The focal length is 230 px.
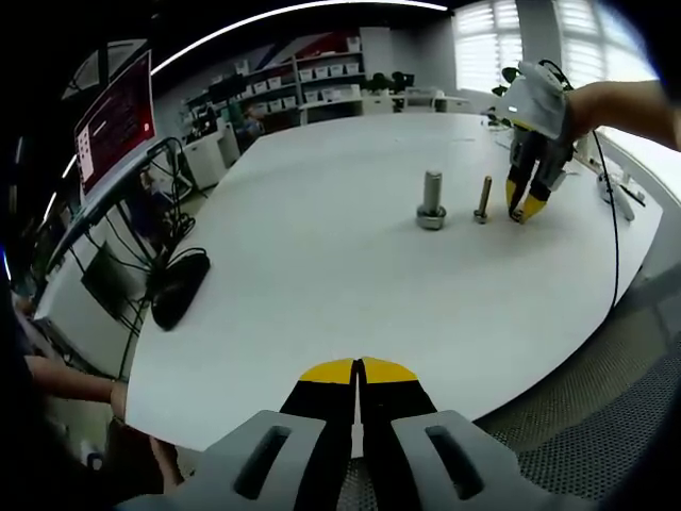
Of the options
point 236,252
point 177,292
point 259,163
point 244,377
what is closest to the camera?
point 244,377

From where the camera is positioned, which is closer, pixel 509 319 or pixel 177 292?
pixel 509 319

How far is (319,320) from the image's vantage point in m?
0.182

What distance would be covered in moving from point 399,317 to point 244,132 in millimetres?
4510

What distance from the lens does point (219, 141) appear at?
9.769ft

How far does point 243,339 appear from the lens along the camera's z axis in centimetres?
17.5

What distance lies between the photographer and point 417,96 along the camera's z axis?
237.6 cm

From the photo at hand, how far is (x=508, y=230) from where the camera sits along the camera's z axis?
233mm

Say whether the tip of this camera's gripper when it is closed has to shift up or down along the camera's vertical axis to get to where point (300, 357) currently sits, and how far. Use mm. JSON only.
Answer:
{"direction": "down", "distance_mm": 25}

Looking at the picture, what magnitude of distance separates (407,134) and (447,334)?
615 mm

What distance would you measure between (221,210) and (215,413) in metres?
0.360

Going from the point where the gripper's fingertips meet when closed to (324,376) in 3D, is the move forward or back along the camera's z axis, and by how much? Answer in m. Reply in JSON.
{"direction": "back", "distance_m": 0.037}

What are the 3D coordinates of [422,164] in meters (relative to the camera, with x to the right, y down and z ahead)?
(0.137, -0.185, 0.396)

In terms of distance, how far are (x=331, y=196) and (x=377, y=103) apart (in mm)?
2872

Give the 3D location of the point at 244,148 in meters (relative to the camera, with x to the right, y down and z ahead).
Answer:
(-2.000, -2.048, 3.441)

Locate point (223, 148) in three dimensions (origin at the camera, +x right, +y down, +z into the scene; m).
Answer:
(-2.219, -1.914, 3.074)

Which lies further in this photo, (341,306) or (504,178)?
(504,178)

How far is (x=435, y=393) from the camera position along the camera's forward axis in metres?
0.126

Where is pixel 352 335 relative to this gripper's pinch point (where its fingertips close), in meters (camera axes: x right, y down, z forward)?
(0.003, 0.009, 0.045)

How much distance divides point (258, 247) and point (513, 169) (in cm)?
35.6

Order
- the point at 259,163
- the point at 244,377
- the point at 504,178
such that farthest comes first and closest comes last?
the point at 259,163 > the point at 504,178 > the point at 244,377

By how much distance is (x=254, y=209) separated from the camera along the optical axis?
34.8 cm

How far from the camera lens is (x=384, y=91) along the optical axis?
8.747 feet

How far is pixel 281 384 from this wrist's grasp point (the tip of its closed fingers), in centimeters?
6.9

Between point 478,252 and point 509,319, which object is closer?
point 509,319

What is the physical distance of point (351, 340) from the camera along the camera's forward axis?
167mm

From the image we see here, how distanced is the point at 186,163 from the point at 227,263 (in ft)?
12.335
